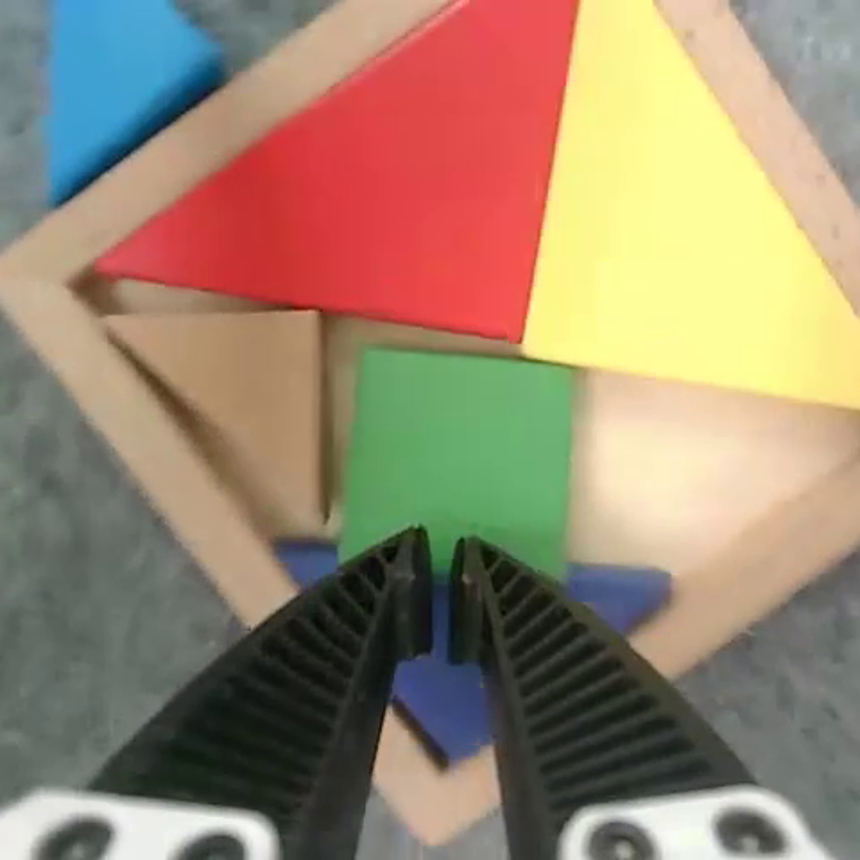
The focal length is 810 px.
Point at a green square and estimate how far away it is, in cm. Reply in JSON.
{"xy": [463, 438], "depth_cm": 13.2}
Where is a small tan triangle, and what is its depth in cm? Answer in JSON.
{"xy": [242, 371], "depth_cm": 13.1}
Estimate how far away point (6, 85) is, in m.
0.132
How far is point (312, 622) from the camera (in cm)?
10.5
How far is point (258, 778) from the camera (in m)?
0.081
